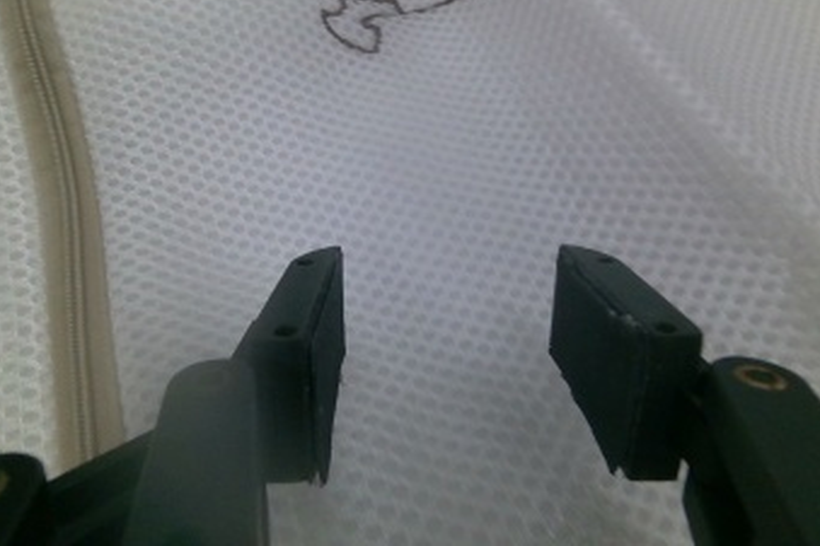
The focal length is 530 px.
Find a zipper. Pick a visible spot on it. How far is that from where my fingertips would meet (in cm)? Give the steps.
Where the fingertips would meet: pixel (444, 286), depth ~ 11.2 cm
Zipper: pixel (52, 126), depth ~ 16.6 cm
Forward = object depth - fingertip depth = 16.6 - 11.2 = 5.4 cm
Right of the fingertips ~ -12.1 cm
Down from the fingertips ~ -4.8 cm
Straight-line distance = sqrt(forward**2 + right**2 + down**2) = sqrt(5.4**2 + (-12.1)**2 + (-4.8)**2) = 14.1 cm
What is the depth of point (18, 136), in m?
0.164
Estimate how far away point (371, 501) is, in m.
0.116
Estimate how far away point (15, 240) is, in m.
0.146
